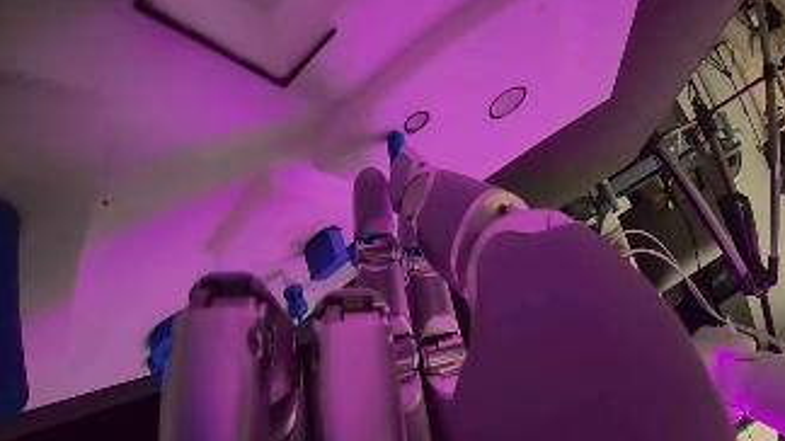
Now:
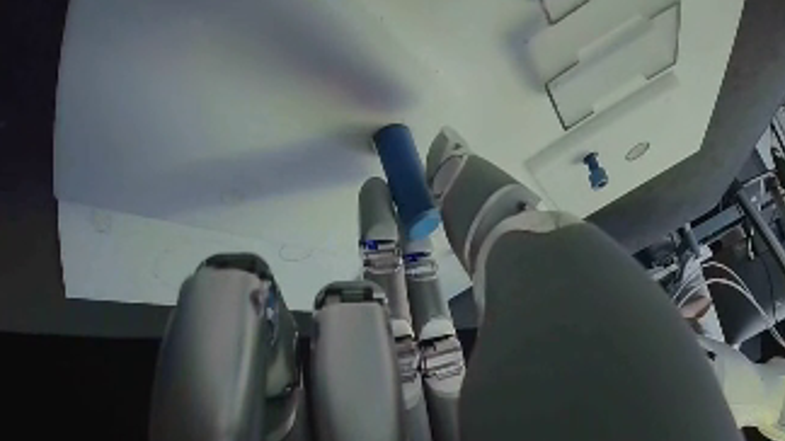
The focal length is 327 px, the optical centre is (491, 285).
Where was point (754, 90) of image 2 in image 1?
[688, 15]
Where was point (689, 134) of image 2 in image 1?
[595, 74]
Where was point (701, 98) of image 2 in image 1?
[611, 15]
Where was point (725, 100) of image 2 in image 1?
[648, 25]
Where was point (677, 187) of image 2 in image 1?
[584, 146]
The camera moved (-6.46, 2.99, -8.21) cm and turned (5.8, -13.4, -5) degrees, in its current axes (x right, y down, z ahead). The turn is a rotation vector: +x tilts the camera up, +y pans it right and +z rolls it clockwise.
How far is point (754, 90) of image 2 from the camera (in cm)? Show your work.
Match in image 1: (688, 15)
Lens distortion: too large to triangulate
Estimated depth ≈ 22.9 cm
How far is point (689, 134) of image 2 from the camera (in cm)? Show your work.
Match in image 1: (595, 74)
Lens distortion: too large to triangulate
Estimated depth ≈ 25.6 cm
